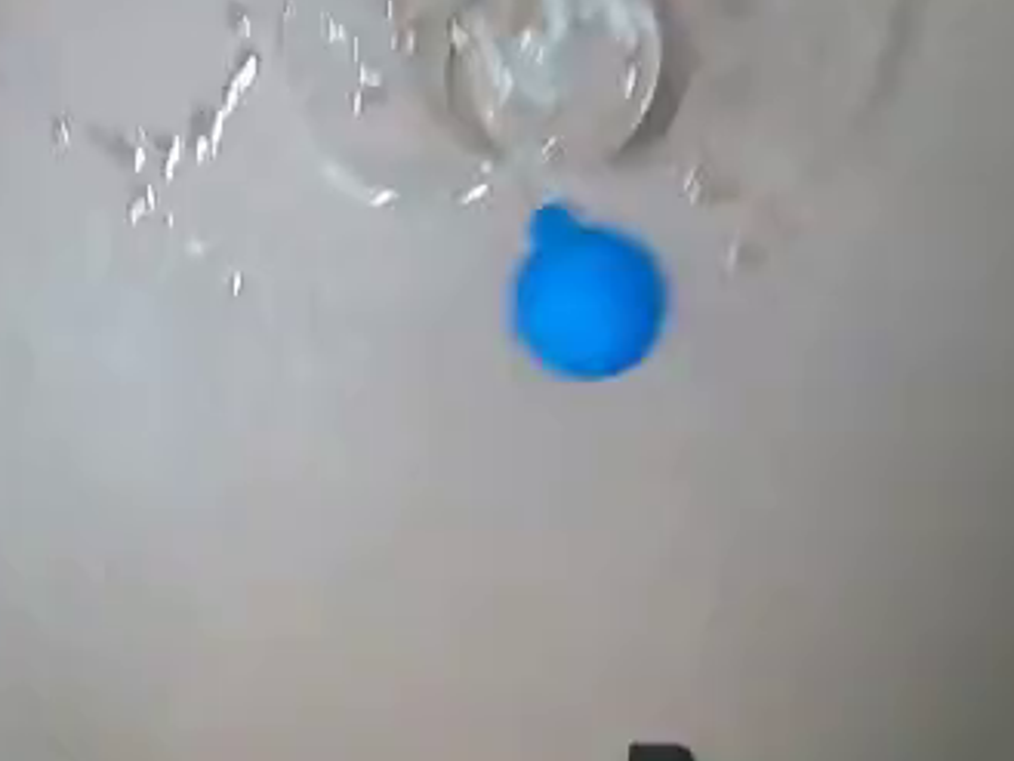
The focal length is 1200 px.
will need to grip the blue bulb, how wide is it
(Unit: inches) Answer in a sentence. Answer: To fit around the blue bulb, the fingers should spread 1.3 in.
